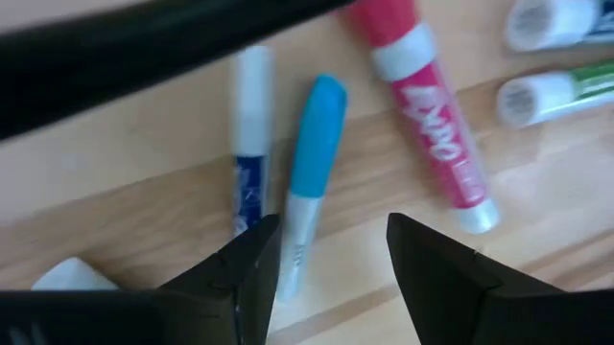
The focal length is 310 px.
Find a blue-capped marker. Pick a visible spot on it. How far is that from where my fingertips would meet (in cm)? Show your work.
Where the fingertips would meet: at (337, 229), depth ≈ 11.0 cm
Blue-capped marker: at (322, 119), depth ≈ 9.2 cm
Forward = object depth - fingertip depth = 9.2 - 11.0 = -1.8 cm
Right of the fingertips ≈ -0.6 cm
Down from the fingertips ≈ -3.6 cm
Total distance = √(forward² + right² + down²) = √((-1.8)² + (-0.6)² + (-3.6)²) = 4.1 cm
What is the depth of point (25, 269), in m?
0.09
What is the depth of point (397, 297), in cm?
16.1
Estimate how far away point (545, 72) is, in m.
0.11
